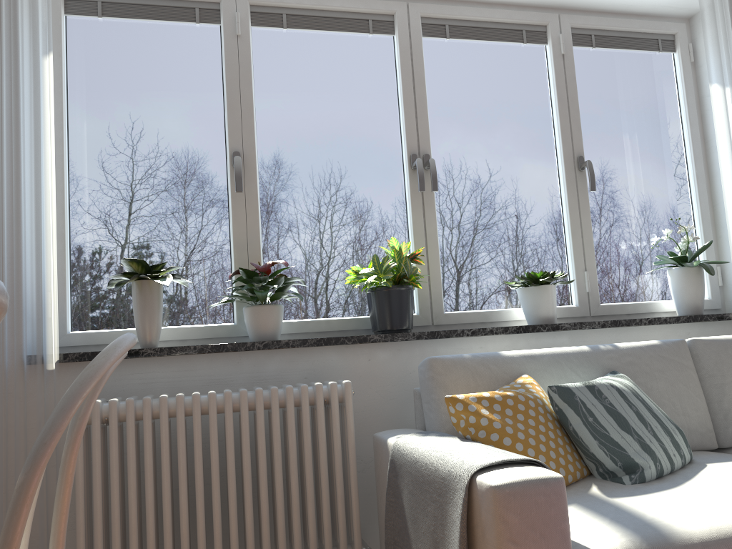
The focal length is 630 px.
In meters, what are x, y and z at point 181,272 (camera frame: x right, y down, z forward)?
(-0.73, -0.05, 2.50)

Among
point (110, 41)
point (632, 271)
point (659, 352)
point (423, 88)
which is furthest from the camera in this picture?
point (632, 271)

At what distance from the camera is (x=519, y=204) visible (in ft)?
9.51

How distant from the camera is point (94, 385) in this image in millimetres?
749

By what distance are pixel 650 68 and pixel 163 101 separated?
92.3 inches

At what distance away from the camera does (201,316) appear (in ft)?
8.19

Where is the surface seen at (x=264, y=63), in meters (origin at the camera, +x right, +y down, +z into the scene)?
(-0.43, -0.94, 2.68)

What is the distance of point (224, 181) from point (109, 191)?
442mm

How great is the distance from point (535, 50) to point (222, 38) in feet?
4.77

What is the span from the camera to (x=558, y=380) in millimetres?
2140

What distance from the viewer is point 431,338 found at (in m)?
2.41

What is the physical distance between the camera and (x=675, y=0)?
3.04 m

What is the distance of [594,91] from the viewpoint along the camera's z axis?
10.1ft

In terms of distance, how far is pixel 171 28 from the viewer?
260cm

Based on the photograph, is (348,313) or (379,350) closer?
(379,350)

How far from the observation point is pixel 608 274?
2.97m

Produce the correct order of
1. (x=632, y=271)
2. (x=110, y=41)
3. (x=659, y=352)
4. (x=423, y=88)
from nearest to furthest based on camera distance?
(x=659, y=352)
(x=110, y=41)
(x=423, y=88)
(x=632, y=271)

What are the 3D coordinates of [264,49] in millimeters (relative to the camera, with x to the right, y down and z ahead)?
(-432, -1001, 2689)

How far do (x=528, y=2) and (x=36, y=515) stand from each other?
9.48ft

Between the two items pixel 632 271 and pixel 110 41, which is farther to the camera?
pixel 632 271

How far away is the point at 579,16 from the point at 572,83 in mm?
354

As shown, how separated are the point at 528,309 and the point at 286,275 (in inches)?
40.0
